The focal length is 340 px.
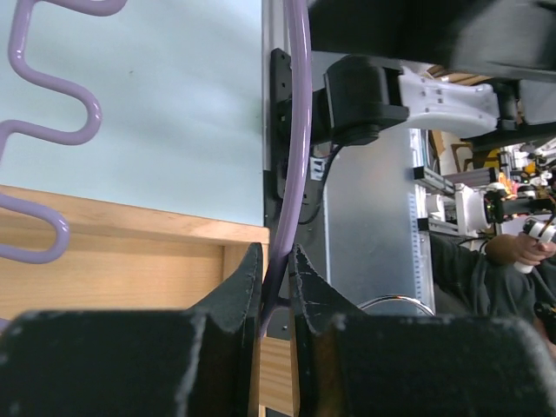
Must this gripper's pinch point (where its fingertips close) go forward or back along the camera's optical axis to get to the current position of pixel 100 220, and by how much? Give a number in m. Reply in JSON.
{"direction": "forward", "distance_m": 0.060}

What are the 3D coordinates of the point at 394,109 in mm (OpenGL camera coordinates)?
(116, 104, -345)

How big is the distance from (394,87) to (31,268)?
1.152 ft

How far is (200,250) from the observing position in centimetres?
32.0

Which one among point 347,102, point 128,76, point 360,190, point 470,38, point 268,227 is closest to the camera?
point 470,38

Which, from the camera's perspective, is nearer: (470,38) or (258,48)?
(470,38)

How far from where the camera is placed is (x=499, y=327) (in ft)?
0.111

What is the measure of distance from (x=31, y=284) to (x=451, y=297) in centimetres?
109.7

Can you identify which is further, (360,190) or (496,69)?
(360,190)

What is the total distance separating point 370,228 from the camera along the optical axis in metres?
0.603

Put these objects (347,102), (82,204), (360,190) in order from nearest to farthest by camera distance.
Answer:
(82,204), (347,102), (360,190)

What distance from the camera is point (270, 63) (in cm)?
43.7

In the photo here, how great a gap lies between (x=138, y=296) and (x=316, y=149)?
1.029ft

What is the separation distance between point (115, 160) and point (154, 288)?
110mm

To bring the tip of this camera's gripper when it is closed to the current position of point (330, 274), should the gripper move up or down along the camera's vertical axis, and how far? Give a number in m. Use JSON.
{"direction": "down", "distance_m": 0.074}

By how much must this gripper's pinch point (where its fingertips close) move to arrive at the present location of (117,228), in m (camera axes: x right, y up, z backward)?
(-0.104, 0.007, -0.069)

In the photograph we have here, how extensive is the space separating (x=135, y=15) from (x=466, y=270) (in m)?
1.124

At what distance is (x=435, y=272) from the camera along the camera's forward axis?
1124 mm

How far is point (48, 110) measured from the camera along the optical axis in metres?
0.240

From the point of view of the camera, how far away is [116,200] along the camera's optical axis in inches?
10.63

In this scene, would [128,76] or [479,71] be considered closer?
[479,71]

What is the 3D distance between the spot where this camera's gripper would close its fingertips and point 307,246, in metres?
0.305

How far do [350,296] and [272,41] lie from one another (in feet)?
1.262

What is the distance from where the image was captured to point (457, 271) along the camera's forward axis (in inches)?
42.75

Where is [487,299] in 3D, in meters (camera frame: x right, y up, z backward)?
(0.635, -0.270, -1.032)

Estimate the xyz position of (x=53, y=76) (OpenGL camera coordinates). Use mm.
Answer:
(-166, 99, -245)

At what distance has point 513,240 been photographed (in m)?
1.029
